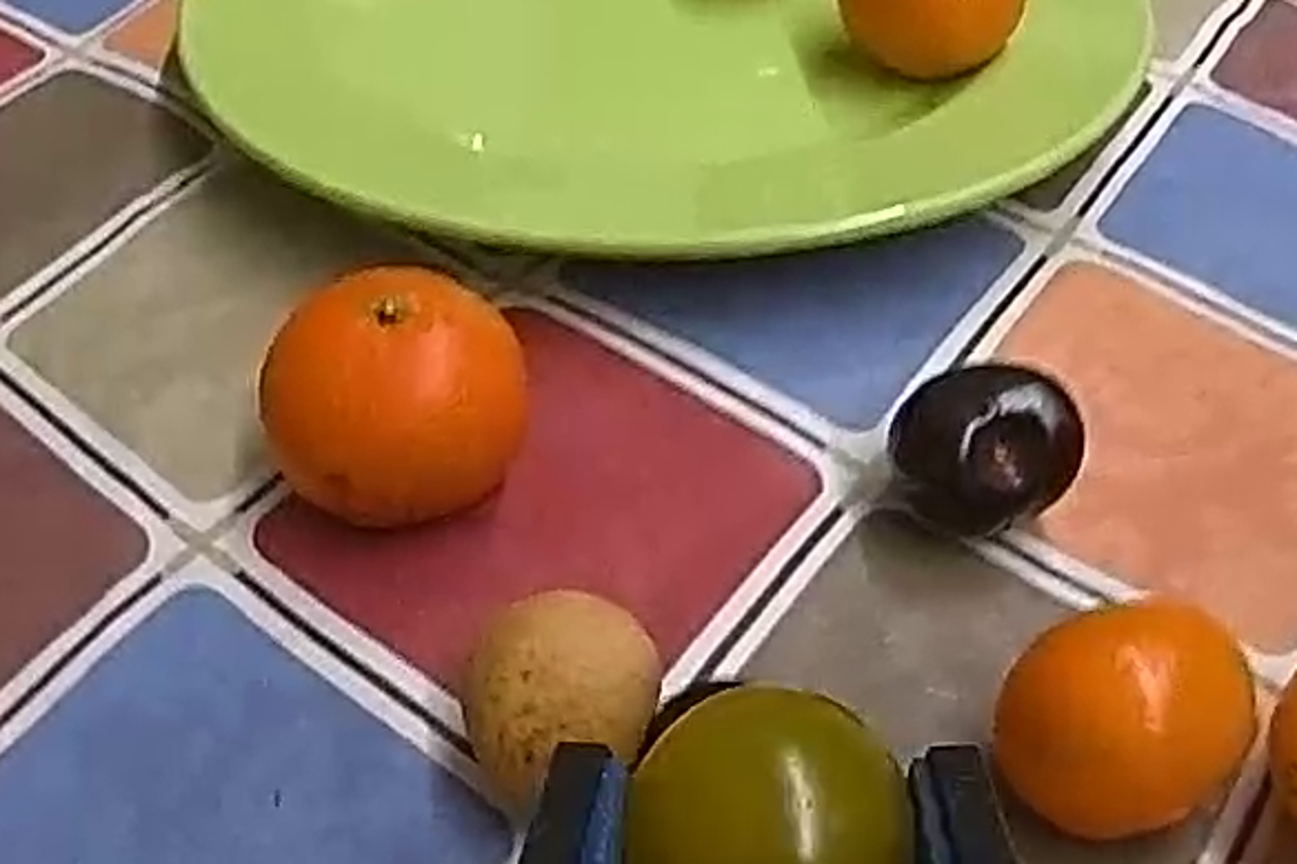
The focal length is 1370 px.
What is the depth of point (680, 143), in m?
0.269
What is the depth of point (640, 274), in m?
0.246
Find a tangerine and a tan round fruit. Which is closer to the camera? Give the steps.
Tangerine: pixel (391, 378), depth ~ 18.7 cm
Tan round fruit: pixel (562, 669), depth ~ 16.4 cm
Comparison: 16.4 < 18.7
Closer to the camera: tan round fruit
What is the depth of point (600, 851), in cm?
10.3
